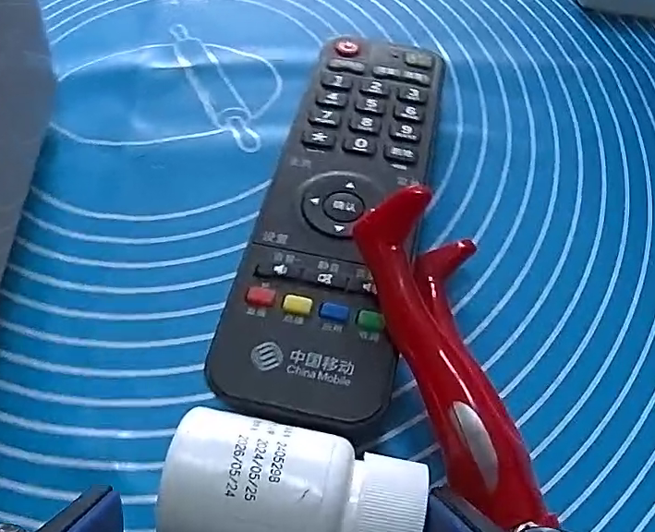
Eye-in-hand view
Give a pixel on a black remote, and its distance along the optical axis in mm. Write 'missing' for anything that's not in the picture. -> (331, 239), 202 millimeters
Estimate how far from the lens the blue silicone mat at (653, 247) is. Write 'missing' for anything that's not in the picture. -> ~235 millimeters.
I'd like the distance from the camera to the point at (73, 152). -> ~249 millimeters.
